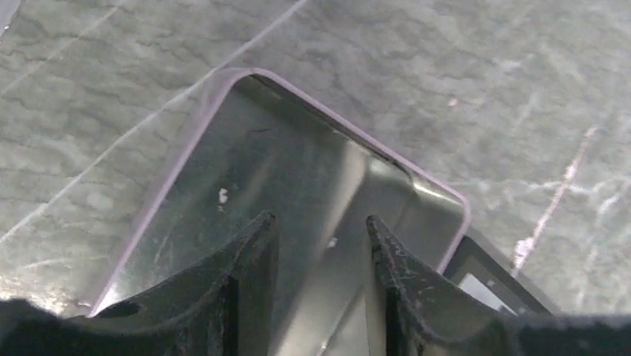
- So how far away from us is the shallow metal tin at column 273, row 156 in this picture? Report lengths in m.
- The depth is 0.216 m.
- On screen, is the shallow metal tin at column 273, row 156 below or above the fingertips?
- In the frame, the shallow metal tin at column 273, row 156 is above the fingertips.
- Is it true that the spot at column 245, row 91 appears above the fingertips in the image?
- Yes.
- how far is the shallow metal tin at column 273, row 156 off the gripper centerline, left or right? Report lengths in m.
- My estimate is 0.024 m to the left.
